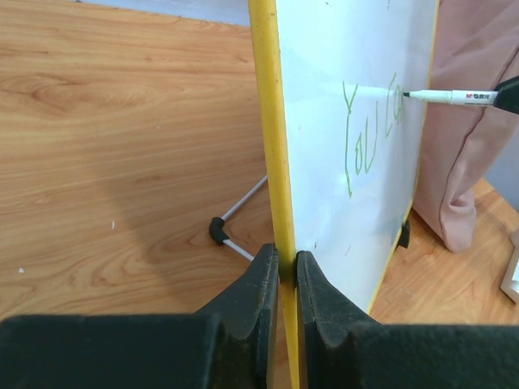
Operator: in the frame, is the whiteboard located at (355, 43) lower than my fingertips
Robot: No.
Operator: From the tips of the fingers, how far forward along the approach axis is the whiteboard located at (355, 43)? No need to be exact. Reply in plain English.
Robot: 3 in or so.
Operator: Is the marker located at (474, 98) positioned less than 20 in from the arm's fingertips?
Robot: yes
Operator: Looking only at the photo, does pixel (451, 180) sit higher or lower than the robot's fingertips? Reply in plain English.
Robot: Pixel (451, 180) is higher in the photo.
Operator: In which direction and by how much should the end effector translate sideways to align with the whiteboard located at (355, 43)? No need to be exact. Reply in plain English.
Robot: 1 in to the right to line up with the whiteboard located at (355, 43).
